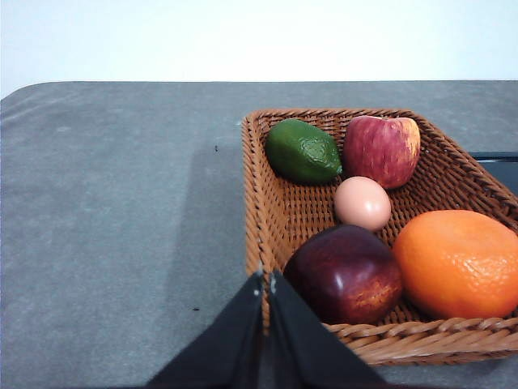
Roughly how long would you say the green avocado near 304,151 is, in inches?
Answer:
3.2 inches.
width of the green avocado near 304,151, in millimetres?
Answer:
58 millimetres.
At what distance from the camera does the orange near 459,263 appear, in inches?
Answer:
8.1 inches.
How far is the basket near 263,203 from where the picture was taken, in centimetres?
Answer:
25.3 centimetres.
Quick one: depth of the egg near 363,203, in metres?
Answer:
0.287 metres.
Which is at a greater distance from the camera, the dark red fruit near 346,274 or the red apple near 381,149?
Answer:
The red apple.
